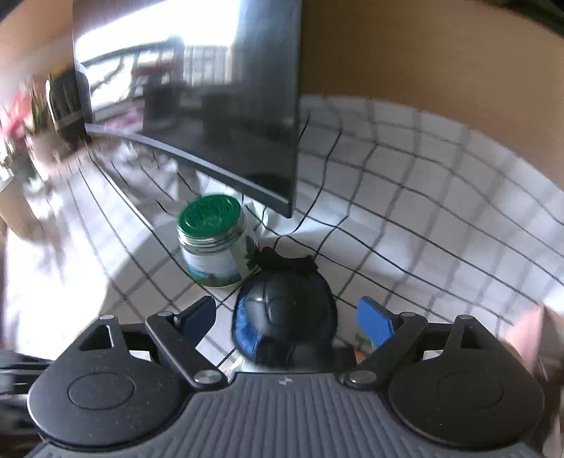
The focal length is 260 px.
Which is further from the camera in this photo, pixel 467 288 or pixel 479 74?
pixel 467 288

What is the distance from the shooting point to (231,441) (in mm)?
38

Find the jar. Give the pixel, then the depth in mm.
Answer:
(212, 240), 225 mm

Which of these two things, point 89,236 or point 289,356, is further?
point 89,236

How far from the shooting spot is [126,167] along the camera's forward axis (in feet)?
1.35

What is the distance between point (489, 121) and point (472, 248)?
0.13 m

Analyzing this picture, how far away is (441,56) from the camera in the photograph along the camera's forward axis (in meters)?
0.16

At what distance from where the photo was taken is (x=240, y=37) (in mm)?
152

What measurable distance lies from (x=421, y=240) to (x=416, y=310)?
72mm

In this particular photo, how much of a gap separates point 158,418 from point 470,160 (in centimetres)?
26.4

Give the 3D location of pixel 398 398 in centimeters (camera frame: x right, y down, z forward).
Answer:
(2.5, 3.5, 4.8)

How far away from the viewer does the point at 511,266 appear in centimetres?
20.2

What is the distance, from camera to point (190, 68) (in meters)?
0.20

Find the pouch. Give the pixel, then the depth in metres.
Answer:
(286, 317), 0.203 metres

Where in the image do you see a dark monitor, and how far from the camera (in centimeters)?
(219, 106), 20.7 centimeters

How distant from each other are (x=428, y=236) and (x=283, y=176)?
0.490ft

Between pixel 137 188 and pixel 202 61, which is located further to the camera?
pixel 137 188

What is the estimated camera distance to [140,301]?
261mm

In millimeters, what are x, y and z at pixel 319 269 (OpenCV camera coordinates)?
(35, 30, 279)

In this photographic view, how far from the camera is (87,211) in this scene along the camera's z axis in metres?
0.34
